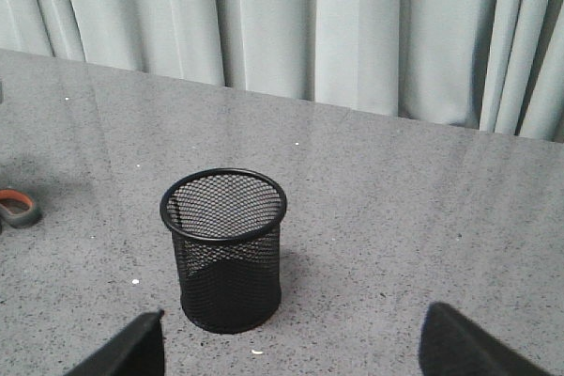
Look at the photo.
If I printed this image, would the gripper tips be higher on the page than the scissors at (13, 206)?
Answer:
No.
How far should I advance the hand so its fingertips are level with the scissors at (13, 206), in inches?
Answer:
13.4 in more.
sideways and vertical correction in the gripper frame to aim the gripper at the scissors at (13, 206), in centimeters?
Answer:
Move 27.6 cm to the left and 8.2 cm down.
